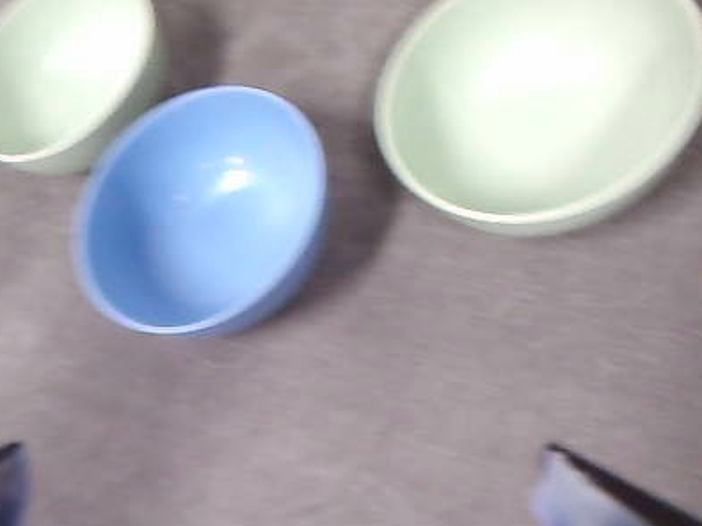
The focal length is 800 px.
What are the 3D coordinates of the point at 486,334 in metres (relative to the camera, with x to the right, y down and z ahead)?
(0.063, 0.034, 0.379)

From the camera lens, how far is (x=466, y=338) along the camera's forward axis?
1.249 ft

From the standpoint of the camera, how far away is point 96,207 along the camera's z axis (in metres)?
0.434

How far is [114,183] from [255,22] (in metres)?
0.144

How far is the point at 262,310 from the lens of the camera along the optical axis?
0.391 metres

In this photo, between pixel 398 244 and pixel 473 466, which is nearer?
pixel 473 466

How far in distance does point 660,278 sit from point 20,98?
1.316ft

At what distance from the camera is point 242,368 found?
0.414 metres

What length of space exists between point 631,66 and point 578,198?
60 millimetres

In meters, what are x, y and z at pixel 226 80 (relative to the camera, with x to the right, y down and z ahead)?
(-0.077, -0.113, 0.499)

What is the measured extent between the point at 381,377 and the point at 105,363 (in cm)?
16.4

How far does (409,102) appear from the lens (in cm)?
39.0

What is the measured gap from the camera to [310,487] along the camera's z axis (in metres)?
0.375

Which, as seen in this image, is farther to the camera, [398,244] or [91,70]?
[91,70]

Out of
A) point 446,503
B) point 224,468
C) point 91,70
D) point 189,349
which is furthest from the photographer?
point 91,70

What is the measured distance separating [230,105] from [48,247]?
0.522ft

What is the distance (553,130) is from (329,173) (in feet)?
0.392

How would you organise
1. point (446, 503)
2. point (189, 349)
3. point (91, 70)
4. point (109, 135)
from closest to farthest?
point (446, 503) → point (189, 349) → point (109, 135) → point (91, 70)

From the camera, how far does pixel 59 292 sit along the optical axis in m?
0.475

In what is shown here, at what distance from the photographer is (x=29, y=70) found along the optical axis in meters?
0.526

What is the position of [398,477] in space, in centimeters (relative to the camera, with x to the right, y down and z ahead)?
(2.2, 9.8, 36.4)

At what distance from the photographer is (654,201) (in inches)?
14.92

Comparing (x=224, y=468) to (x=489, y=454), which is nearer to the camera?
(x=489, y=454)
